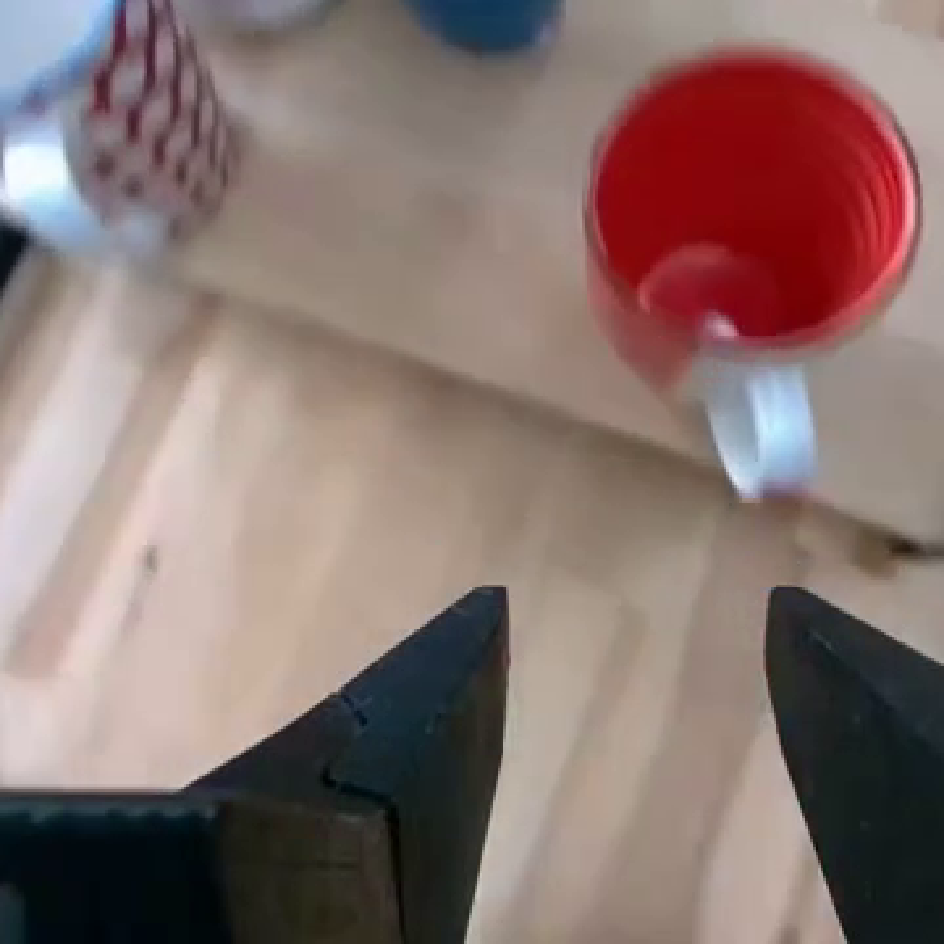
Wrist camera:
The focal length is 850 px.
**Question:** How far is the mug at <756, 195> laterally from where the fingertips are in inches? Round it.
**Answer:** right 2 inches

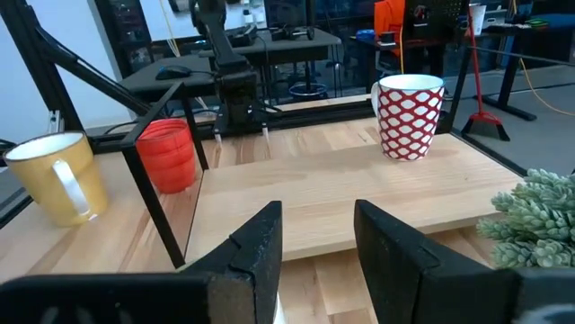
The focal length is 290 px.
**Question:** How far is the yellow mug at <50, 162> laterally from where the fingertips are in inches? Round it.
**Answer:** left 13 inches

